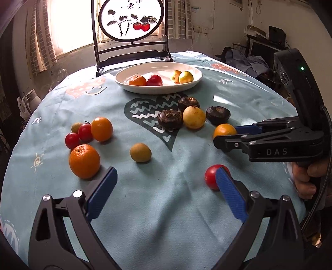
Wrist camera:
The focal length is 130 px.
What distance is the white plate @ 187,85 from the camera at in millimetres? About 270 mm.
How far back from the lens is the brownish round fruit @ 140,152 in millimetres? About 157 mm.
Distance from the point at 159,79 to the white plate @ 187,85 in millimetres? About 67 mm.
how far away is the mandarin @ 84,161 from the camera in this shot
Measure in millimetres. About 129 mm.
